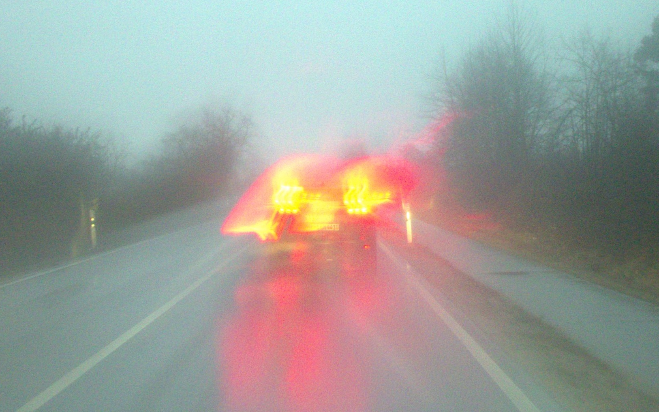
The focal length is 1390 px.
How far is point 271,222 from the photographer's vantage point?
70.3 ft

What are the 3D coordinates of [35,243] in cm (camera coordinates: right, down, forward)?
(-913, 117, 4332)

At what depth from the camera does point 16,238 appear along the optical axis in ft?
132

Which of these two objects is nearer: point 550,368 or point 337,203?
point 550,368

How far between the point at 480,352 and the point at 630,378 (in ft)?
4.55

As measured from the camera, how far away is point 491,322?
1602 centimetres

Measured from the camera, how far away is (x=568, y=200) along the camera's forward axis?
40.7m

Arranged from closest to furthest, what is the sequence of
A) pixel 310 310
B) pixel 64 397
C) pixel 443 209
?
pixel 64 397
pixel 310 310
pixel 443 209

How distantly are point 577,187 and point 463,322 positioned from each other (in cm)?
2641

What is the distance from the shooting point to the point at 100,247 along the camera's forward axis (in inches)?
1467

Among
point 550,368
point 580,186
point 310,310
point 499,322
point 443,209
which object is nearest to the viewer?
point 550,368

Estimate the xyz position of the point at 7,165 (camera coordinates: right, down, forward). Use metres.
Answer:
(-11.52, -1.44, 49.83)

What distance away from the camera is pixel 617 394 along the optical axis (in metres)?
11.1

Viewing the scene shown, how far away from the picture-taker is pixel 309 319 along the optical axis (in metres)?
21.3

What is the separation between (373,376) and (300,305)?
1.56 meters

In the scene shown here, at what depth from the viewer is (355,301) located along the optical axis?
70.2 feet

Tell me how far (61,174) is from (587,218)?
879 inches

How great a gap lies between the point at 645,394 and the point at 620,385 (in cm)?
48

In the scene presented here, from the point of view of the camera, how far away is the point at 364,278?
21389 mm

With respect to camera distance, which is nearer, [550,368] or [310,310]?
[550,368]

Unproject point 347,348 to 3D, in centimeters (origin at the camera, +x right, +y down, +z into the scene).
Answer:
(27, 217, 2139)

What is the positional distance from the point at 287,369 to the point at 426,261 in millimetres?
2709

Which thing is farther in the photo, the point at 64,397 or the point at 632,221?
the point at 632,221
